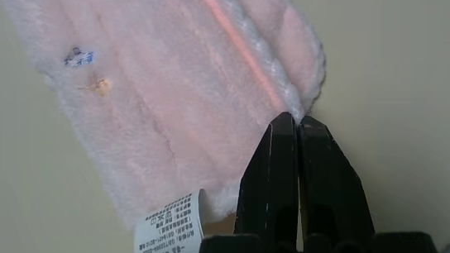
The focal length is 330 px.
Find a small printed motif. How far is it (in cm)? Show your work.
Location: (78, 56)
Edge pixels: (66, 57), (93, 57)
Size in the image = 93 - 66 = 27 px
Physical size ≈ 1.3 cm
Depth = focal length × physical size / size in the image = 330 × 1.3 / 27 = 15.9 cm
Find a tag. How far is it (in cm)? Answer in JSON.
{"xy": [169, 234], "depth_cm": 10.6}
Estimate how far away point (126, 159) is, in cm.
13.8
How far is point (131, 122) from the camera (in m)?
0.142
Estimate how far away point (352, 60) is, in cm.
17.4
